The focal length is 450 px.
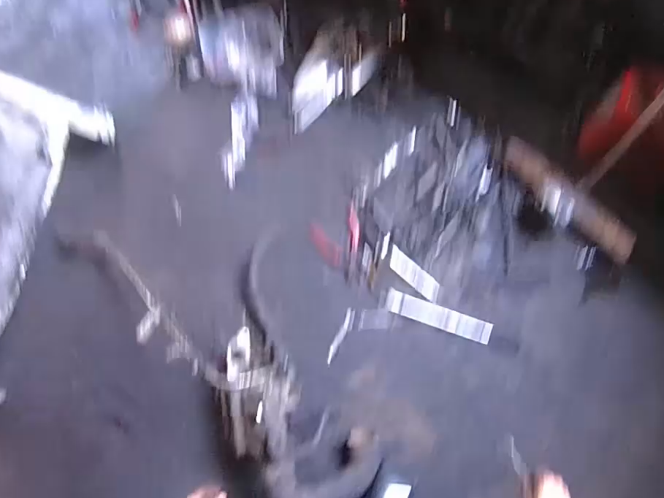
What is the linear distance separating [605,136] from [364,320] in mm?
854

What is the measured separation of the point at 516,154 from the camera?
123.0 centimetres

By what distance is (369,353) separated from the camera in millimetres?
1220

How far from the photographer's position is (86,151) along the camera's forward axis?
1242 mm

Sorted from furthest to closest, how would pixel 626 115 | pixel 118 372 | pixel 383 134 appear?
1. pixel 383 134
2. pixel 118 372
3. pixel 626 115

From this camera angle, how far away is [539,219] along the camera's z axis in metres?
1.21

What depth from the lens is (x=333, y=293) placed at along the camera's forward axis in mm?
1218

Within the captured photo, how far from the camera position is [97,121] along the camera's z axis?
48.40 inches

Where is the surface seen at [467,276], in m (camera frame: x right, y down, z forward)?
(0.381, 0.081, 1.232)

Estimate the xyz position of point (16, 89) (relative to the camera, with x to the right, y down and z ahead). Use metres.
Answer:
(-1.005, -0.496, 1.117)

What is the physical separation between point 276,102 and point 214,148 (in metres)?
0.24

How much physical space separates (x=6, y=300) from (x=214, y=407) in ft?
2.24

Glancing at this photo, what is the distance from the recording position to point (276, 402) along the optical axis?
997 millimetres

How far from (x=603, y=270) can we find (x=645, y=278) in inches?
6.46

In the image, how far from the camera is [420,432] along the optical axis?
1170 mm

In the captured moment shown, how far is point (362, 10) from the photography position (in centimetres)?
131.4

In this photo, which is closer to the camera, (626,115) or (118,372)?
(626,115)

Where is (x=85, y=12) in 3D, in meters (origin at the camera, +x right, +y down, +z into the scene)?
(-0.969, -0.930, 1.414)

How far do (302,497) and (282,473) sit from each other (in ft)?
0.29

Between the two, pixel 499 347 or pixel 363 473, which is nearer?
pixel 363 473

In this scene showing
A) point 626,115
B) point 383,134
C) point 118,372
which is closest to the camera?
point 626,115

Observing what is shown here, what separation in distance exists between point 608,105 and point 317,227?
2.984 ft
